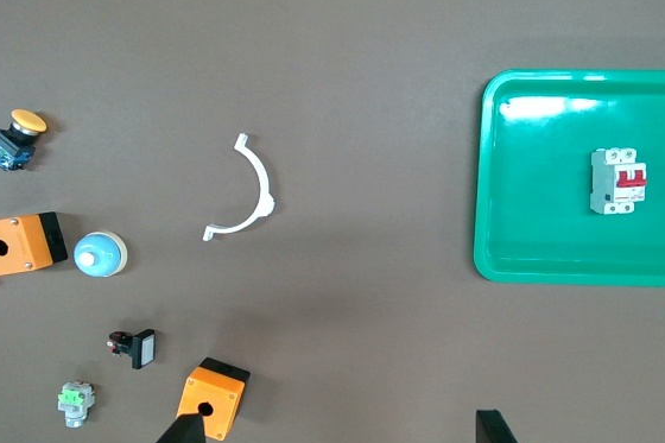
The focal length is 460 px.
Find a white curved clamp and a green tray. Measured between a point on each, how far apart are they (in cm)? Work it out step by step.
White curved clamp: at (266, 203), depth ~ 60.5 cm
Green tray: at (546, 119), depth ~ 58.2 cm
Difference in the image plane ~ 37.6 cm
Depth difference = 60.5 - 58.2 = 2.3 cm
Total distance = sqrt(difference in the image plane**2 + depth difference**2) = sqrt(37.6**2 + 2.3**2) = 37.7 cm
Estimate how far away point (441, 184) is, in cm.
60.6
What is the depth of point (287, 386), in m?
0.68
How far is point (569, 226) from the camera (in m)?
0.61
